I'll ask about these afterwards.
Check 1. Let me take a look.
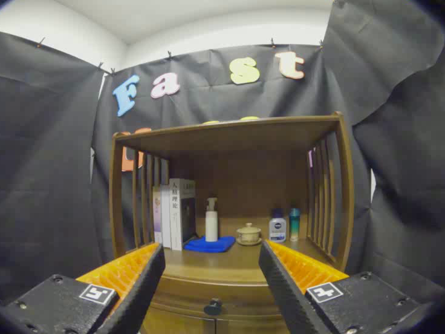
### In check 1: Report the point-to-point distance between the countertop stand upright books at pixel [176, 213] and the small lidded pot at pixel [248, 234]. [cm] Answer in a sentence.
The distance separating the countertop stand upright books at pixel [176, 213] and the small lidded pot at pixel [248, 234] is roughly 24.6 cm.

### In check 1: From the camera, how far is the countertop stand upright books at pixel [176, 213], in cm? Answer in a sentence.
By my estimate, the countertop stand upright books at pixel [176, 213] are 57.9 cm from the camera.

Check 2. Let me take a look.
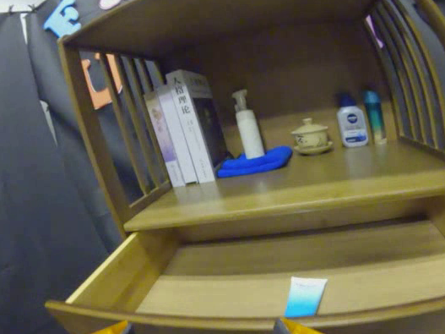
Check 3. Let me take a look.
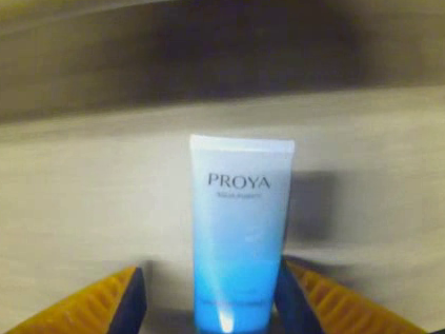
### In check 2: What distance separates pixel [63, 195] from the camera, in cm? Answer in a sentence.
The estimated depth of pixel [63, 195] from the camera is 107.7 cm.

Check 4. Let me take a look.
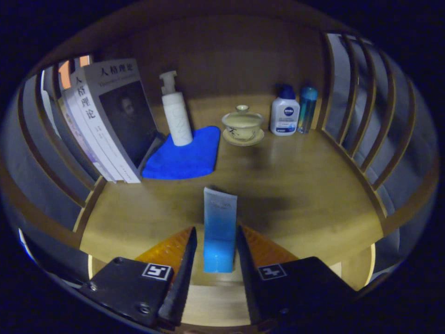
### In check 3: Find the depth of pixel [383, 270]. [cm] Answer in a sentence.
Pixel [383, 270] appears at a camera distance of 15.3 cm.

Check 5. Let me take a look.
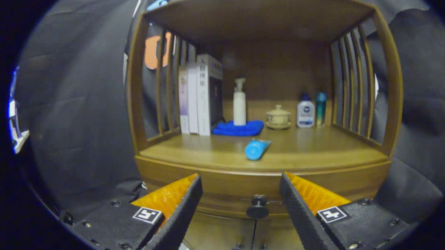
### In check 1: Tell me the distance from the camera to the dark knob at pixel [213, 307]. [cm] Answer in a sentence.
The image puts the dark knob at pixel [213, 307] at a depth of 30.8 cm.

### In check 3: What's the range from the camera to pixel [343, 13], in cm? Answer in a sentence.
Looking through the camera, pixel [343, 13] is about 15.9 cm away.

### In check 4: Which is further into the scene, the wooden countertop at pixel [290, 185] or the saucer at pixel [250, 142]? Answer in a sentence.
Depth comparison of the wooden countertop at pixel [290, 185] and the saucer at pixel [250, 142]: the farther is the saucer.

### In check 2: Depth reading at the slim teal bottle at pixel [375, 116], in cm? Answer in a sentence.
The image puts the slim teal bottle at pixel [375, 116] at a depth of 54.3 cm.

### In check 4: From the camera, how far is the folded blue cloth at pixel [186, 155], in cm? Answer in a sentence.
The folded blue cloth at pixel [186, 155] is at a depth of 26.0 cm.

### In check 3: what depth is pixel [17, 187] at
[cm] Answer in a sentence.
The range from the camera to pixel [17, 187] is 16.7 cm.

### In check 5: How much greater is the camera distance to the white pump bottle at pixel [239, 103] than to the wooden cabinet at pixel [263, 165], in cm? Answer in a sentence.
The additional distance from the camera to the white pump bottle at pixel [239, 103], beyond the wooden cabinet at pixel [263, 165], is 26.5 cm.

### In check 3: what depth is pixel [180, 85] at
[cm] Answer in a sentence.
Along the camera's viewing axis, pixel [180, 85] is 16.4 cm out.

